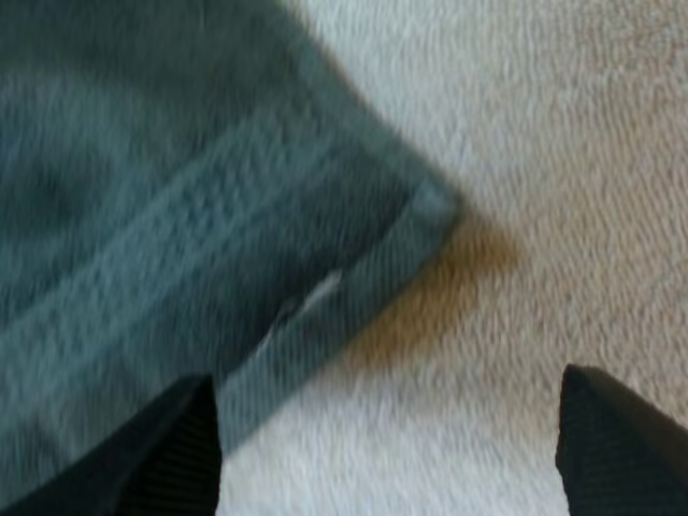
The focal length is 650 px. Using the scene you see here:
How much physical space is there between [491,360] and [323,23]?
0.369 ft

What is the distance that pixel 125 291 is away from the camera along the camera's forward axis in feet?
0.53

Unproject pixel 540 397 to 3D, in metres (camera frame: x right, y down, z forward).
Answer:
(0.055, 0.038, 0.191)

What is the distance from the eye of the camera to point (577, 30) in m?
0.19

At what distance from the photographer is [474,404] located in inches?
7.65

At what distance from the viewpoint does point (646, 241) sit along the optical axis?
0.19 m

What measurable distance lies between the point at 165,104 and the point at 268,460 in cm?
11.2

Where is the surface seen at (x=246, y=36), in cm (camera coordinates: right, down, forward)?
(-3.2, -7.1, 20.0)

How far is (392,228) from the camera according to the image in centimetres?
19.3

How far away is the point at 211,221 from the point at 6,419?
0.07m

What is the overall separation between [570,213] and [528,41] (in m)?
0.05

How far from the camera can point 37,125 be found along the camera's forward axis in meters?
0.17

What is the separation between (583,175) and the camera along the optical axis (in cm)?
18.8

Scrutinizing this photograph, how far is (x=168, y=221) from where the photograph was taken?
6.33 inches

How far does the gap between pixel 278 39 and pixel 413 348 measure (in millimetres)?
102

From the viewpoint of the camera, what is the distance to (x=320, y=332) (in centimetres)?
19.4

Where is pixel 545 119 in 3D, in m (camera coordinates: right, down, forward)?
(0.056, -0.043, 0.189)

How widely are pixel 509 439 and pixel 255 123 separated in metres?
0.12
